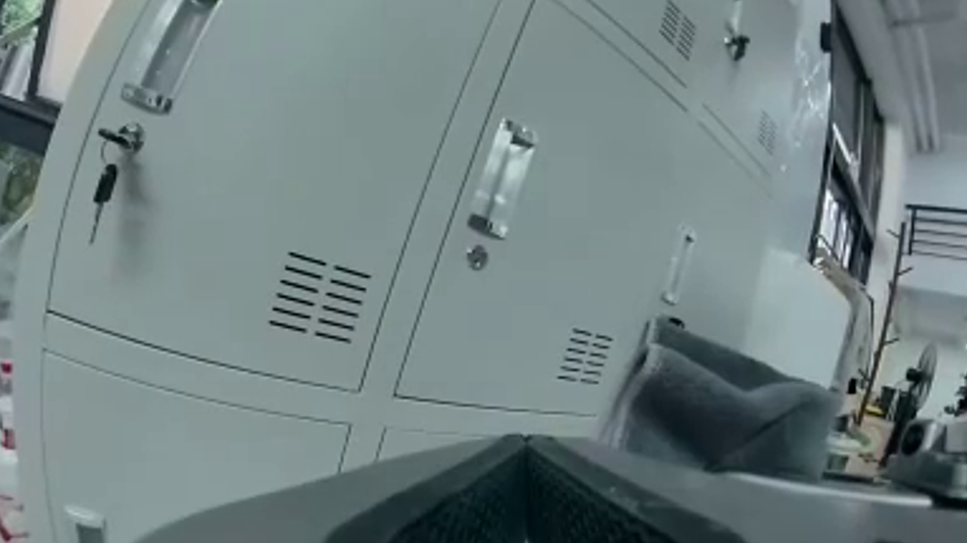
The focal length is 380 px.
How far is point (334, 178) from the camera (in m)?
0.28
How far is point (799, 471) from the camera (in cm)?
14.6
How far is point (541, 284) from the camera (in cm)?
38.7
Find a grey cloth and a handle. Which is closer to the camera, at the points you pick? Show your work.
Grey cloth: pixel (700, 405), depth ~ 14.8 cm
Handle: pixel (498, 190), depth ~ 35.0 cm
Compare the depths: 14.8 < 35.0
Closer: grey cloth
